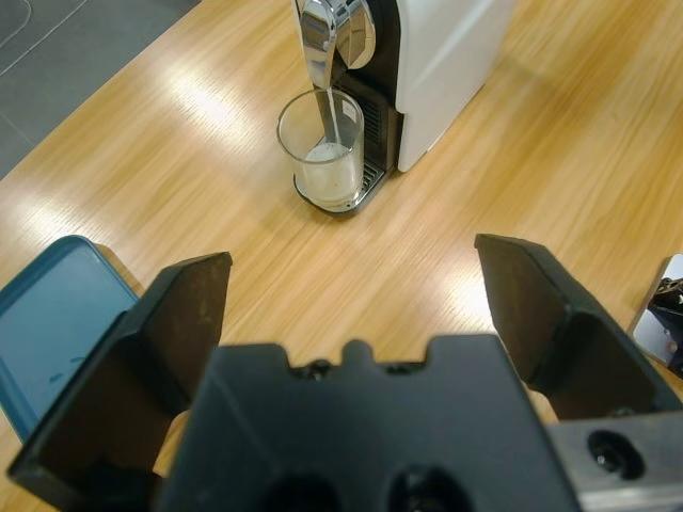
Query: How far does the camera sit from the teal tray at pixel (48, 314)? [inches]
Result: That's 13.3 inches.
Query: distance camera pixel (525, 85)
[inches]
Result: Depth: 15.1 inches.
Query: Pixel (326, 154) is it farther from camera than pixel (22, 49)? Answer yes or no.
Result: No.
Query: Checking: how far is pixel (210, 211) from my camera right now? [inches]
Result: I'd say 14.3 inches.
